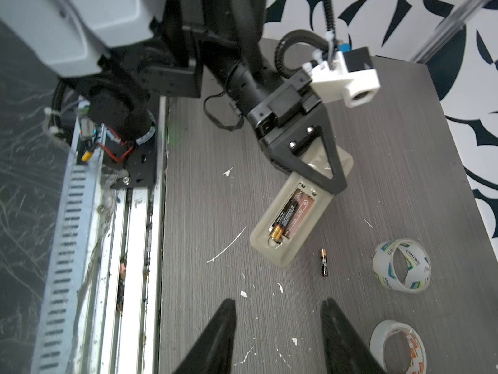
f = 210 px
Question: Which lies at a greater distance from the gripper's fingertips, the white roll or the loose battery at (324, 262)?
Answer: The white roll.

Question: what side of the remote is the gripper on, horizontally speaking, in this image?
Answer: Left.

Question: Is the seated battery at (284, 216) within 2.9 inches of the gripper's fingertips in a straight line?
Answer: No.

